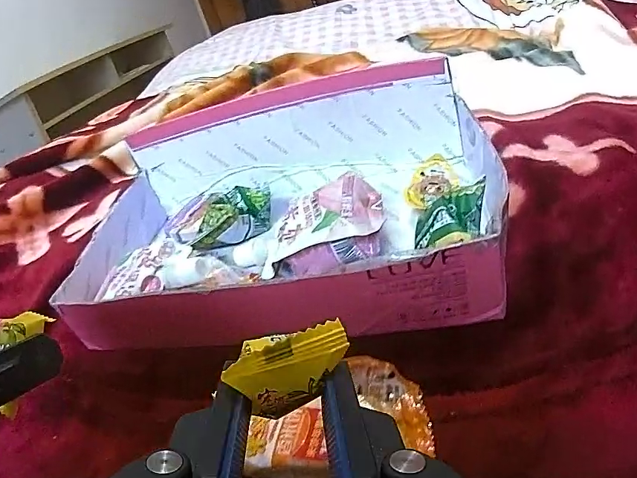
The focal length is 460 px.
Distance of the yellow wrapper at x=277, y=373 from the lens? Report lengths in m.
0.102
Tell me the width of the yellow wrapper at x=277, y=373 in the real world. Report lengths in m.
0.018
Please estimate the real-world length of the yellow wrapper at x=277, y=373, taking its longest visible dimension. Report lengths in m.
0.026
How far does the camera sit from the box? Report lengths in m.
0.317
